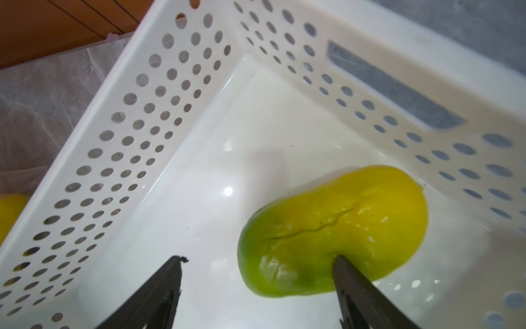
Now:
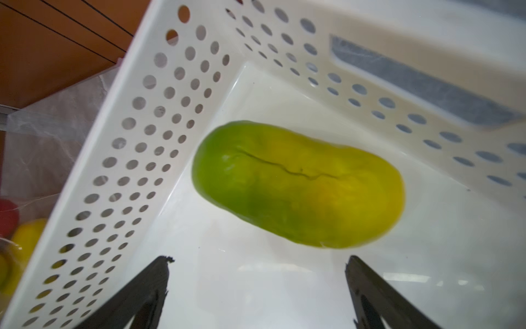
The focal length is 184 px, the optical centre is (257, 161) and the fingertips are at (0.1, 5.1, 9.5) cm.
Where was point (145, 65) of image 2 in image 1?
[151, 47]
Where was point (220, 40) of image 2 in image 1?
[224, 31]
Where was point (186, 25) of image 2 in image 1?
[196, 11]
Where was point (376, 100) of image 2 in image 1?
[360, 102]
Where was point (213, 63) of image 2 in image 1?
[215, 52]
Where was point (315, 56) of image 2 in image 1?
[312, 58]
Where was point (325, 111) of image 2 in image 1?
[313, 108]
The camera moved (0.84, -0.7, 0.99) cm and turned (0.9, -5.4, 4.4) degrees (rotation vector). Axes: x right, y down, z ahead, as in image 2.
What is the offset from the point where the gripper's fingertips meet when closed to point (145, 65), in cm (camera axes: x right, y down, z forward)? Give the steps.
Match in image 1: (151, 47)
Lens distortion: small
Without the rotation = (151, 47) rotated by (-0.9, 5.4, -4.4) degrees = (166, 64)
Parallax in x = 166 - 145 = 21 px
Pixels from centre = 166 - 257 = -91 px
Depth = (focal length * move right - pixels from centre * move ahead) / parallax = (184 * 0.84 - (-91) * 0.99) / 21 = (154.56 - (-90.09)) / 21 = 244.65 / 21 = 11.7 cm
Right of the camera: about -7.1 cm
Down from the camera: about -5.6 cm
From the fingertips = (right, down, depth) - fingertips = (-7.1, -5.6, 11.7) - (0.1, 5.1, 9.5) = (-7.2, -10.7, 2.2) cm
Between the fingers? no
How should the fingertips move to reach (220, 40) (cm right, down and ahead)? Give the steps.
Match in image 1: (224, 31)
Lens distortion: small, but non-square pixels can throw off triangulation
Depth: about 13.0 cm
Right of the camera: about -2.6 cm
Down from the camera: about -7.9 cm
From the fingertips = (right, down, depth) - fingertips = (-2.6, -7.9, 13.0) - (0.1, 5.1, 9.5) = (-2.7, -13.0, 3.5) cm
Between the fingers? no
